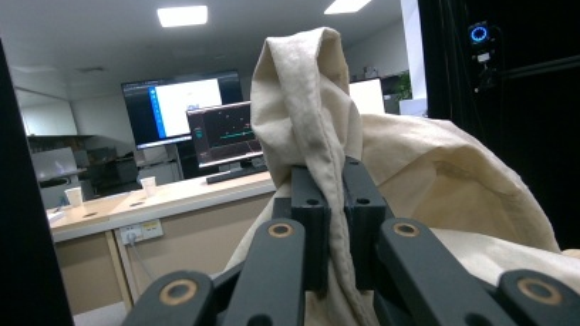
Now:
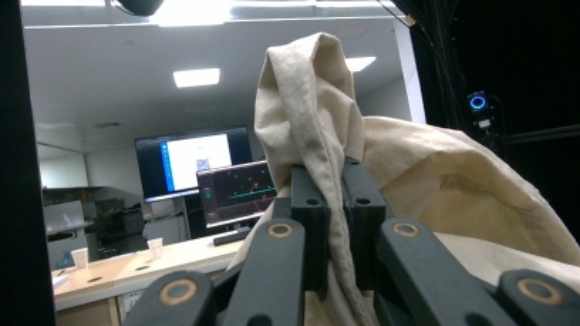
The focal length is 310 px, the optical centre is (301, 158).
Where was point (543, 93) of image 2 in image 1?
[549, 22]
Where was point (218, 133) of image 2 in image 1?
[208, 77]
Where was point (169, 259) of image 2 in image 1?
[163, 197]
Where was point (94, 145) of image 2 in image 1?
[79, 90]
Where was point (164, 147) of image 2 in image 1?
[152, 92]
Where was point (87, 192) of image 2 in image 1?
[77, 141]
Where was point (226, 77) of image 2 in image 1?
[215, 17]
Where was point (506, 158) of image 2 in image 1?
[502, 94]
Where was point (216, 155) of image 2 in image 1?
[207, 100]
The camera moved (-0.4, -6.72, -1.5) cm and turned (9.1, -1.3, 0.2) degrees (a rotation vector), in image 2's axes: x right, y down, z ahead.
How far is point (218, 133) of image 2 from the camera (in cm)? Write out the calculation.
Same point in image 1: (208, 77)
Lens distortion: small
Corrected for the turn = (208, 77) rotated by (-9.1, 1.3, -0.2) degrees = (218, 129)
Shift in y = 129 - 133 = -4 px, too small to triangulate
Depth ~ 552.0 cm
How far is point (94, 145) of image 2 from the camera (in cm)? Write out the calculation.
Same point in image 1: (79, 90)
Lens distortion: small
Corrected for the turn = (79, 90) rotated by (-9.1, 1.3, -0.2) degrees = (94, 142)
Shift in y = 142 - 145 = -3 px, too small to triangulate
Depth ~ 523.0 cm
